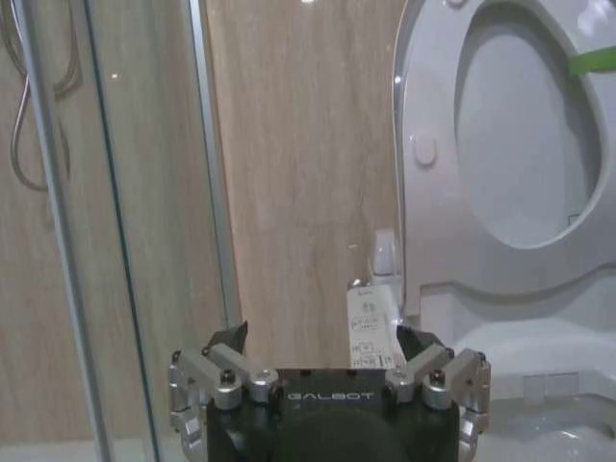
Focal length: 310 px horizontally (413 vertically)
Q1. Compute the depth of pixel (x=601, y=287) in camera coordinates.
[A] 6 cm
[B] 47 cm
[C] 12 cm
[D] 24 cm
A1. [B]

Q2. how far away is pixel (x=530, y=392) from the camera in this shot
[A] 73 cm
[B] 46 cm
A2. [B]

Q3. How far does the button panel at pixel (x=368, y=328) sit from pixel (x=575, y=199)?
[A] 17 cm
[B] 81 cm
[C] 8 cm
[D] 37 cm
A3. [D]

